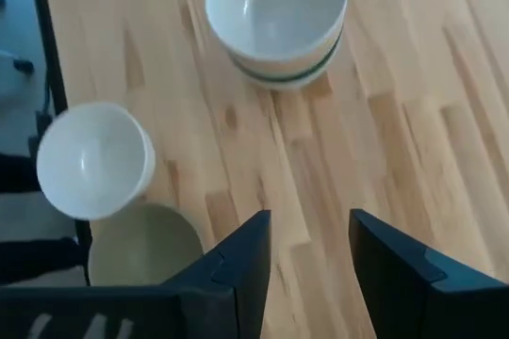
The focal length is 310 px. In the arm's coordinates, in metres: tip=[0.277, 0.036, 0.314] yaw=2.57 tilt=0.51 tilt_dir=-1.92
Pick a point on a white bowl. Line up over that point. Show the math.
White bowl: pixel (95, 163)
Going straight down, the gripper lands at: (321, 215)
Error right in the picture ≈ -0.325 m
Error up in the picture ≈ 0.073 m
Picture right, in the arm's axes = (cos(yaw), sin(yaw)) = (cos(2.57), sin(2.57)) = (-0.841, 0.541)
Picture up, in the arm's axes = (-sin(yaw), cos(yaw)) = (-0.541, -0.841)
Move = error right × picture right + error up × picture up = -0.325 × (-0.841, 0.541) + 0.073 × (-0.541, -0.841) = (0.234, -0.237) m
Goal = tip + move = (0.277, 0.036) + (0.234, -0.237) = (0.511, -0.201) m
Distance to move = √(0.234² + (-0.237)²) = 0.333 m
Lined up before moving (within 0.02 m)? 0.333 ≥ 0.02, so no
